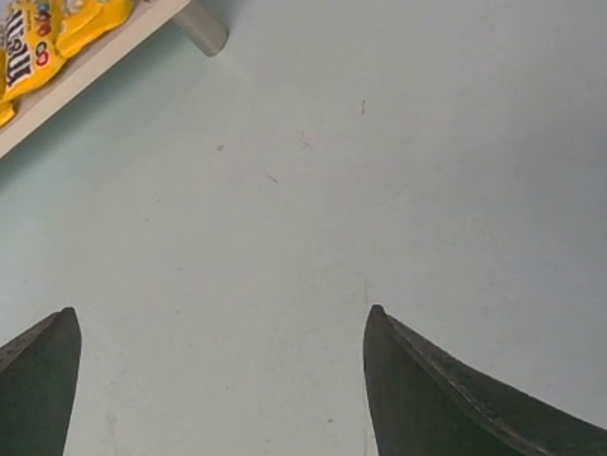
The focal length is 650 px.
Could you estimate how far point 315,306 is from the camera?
13.08 inches

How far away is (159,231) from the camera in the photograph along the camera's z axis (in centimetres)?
42.7

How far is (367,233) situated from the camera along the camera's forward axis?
1.100 feet

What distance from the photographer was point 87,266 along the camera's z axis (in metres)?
0.45

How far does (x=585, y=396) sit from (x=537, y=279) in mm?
51

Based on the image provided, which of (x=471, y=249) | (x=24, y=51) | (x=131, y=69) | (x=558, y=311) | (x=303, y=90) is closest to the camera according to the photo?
(x=558, y=311)

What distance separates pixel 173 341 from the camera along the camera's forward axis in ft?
1.23

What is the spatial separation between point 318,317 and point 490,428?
0.24m

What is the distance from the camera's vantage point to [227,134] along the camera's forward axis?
1.426 ft

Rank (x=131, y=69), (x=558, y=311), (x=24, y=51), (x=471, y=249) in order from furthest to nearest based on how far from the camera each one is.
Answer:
(x=131, y=69) > (x=24, y=51) > (x=471, y=249) > (x=558, y=311)

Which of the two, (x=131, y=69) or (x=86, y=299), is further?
(x=131, y=69)

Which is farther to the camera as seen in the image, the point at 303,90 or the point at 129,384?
the point at 303,90

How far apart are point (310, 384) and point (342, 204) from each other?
0.10 meters

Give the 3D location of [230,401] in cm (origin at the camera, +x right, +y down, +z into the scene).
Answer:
(-3.9, 9.1, 33.3)

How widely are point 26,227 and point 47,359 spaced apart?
1.495ft

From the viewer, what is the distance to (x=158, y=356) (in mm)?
376

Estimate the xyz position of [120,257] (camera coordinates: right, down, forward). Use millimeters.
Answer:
(-128, 20, 438)

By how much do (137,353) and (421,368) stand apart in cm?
30.8

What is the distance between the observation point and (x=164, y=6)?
43.8 centimetres

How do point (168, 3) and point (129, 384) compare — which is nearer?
point (129, 384)

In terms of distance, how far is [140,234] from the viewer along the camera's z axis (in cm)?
43.9

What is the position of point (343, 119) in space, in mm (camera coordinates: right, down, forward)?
(22, -62, 382)

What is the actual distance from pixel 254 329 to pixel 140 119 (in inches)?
9.30
